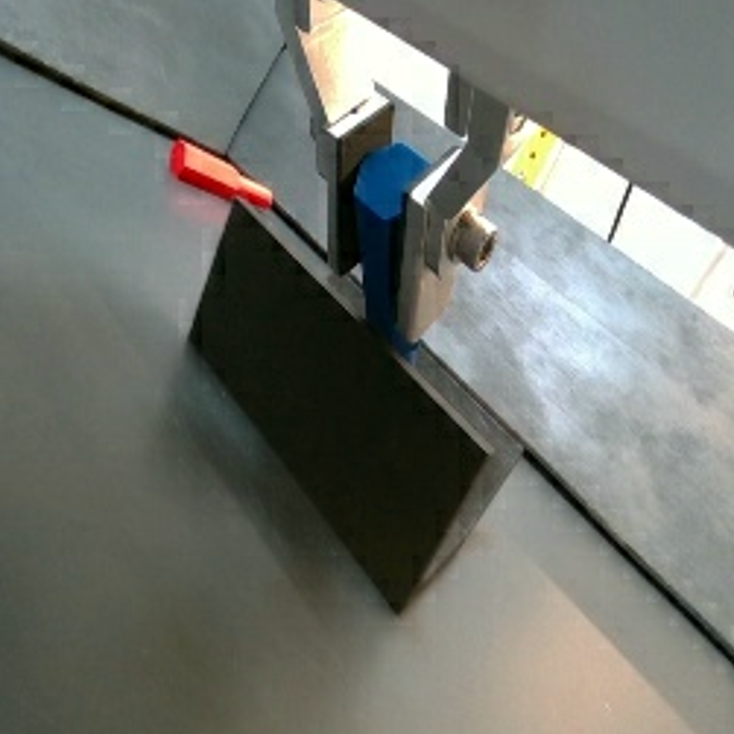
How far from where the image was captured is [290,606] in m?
0.12

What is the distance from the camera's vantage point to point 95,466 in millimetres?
116

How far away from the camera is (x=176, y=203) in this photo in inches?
12.23

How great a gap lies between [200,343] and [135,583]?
99 mm

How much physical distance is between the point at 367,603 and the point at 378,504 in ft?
0.07

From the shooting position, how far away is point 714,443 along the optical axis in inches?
13.51

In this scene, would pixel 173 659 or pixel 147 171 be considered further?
pixel 147 171

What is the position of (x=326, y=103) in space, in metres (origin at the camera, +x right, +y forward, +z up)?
(-0.011, 0.121, 0.052)

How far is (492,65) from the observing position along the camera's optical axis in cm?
7.0

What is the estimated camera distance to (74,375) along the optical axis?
0.14 m

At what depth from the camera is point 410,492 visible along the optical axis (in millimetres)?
141

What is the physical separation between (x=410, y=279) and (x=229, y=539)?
0.239 feet

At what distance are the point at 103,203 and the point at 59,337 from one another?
120 mm

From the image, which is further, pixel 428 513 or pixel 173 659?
pixel 428 513

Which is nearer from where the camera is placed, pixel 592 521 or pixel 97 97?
pixel 592 521

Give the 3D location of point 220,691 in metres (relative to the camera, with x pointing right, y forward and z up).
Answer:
(-0.031, 0.094, -0.051)

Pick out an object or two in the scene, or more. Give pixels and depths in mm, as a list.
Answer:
- red peg (217, 179): 378 mm

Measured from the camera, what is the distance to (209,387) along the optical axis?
6.80 inches
